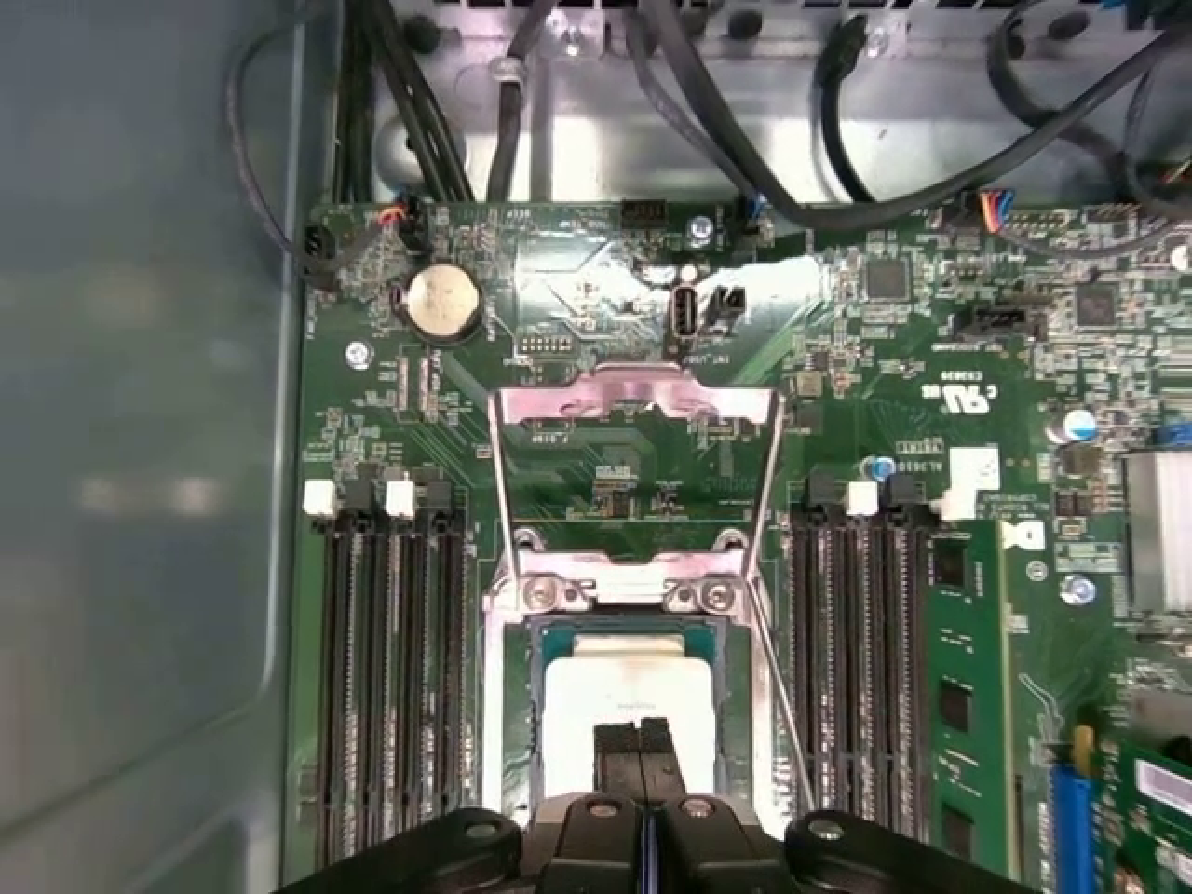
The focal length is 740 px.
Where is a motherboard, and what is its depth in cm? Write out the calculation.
Pixel: (829, 501)
Edge pixels: (297, 536), (1179, 553)
Apparent size = √((1179 - 297)² + (553 - 536)²) = 882 px
True size ≈ 23.1 cm
Distance from the camera = focal length × true size / apparent size = 740 × 23.1 / 882 = 19.4 cm
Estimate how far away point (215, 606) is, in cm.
16.5
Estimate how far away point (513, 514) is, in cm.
19.7
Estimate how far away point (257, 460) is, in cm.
18.6
